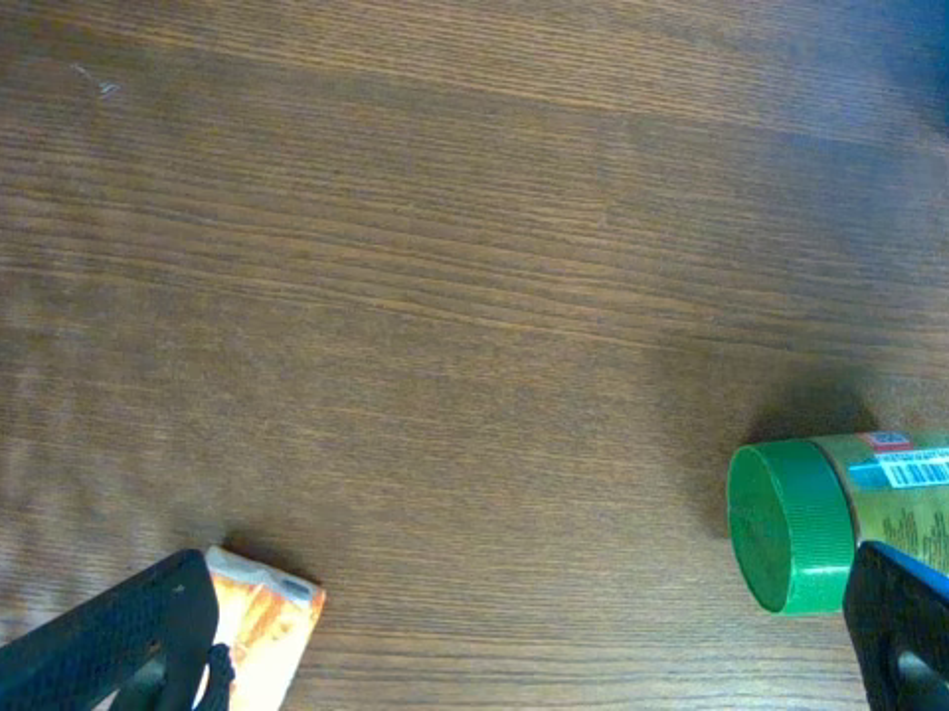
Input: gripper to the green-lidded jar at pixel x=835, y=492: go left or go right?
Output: Right.
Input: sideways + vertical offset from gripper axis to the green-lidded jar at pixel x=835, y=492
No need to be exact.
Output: Right by 11 centimeters and down by 7 centimeters.
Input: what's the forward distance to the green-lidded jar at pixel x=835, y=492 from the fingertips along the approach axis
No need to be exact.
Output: Approximately 11 centimeters.
